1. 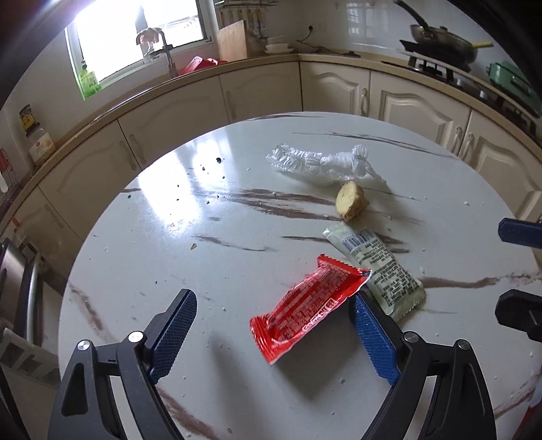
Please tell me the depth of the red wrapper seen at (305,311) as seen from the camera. 10.4 cm
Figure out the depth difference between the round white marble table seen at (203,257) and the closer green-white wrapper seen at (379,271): 3.2 cm
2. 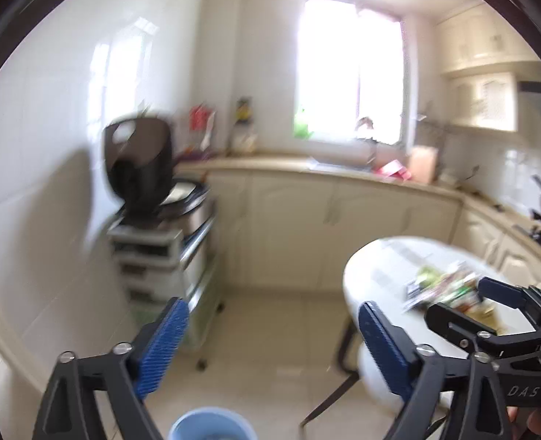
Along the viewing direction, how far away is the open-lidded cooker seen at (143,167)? 56.3 cm
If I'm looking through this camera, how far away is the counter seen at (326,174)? 107.4 cm
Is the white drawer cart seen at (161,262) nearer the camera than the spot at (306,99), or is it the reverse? the white drawer cart seen at (161,262)
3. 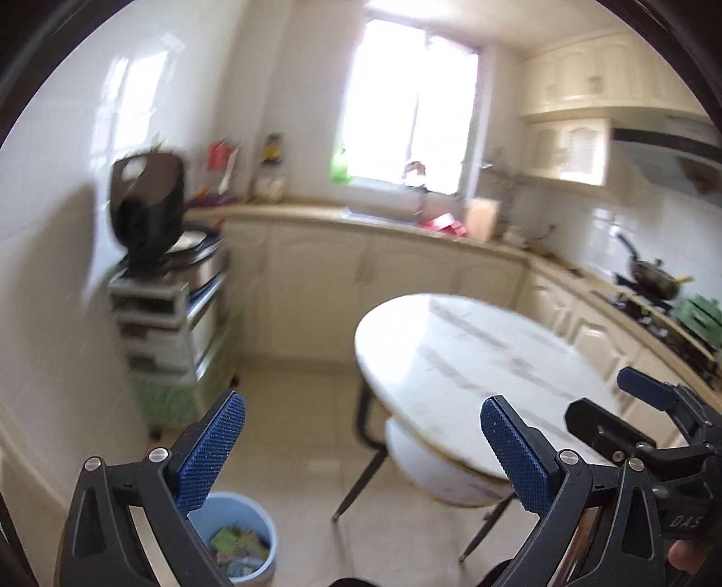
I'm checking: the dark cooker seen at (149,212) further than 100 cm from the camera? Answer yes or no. no
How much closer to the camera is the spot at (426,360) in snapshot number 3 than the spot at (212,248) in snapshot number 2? 59.9 cm
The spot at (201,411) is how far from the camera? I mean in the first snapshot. 8.7 cm
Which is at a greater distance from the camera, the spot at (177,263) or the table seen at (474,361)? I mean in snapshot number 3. the spot at (177,263)
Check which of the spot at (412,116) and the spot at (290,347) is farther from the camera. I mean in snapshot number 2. the spot at (412,116)
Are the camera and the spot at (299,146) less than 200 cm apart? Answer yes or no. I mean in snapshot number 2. yes
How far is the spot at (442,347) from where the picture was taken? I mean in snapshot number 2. 23.0 cm
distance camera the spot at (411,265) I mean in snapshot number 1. 12.9 cm
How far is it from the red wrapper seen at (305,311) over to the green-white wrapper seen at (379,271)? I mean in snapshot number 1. 5.7 cm
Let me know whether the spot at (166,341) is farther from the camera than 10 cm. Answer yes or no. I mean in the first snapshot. no
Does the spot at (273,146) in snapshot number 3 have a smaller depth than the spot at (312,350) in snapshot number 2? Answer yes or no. no
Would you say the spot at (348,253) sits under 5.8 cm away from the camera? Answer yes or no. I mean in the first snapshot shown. no
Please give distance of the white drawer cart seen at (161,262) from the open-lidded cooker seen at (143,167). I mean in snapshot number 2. 31.2 cm
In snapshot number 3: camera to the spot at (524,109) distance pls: 138.0 cm
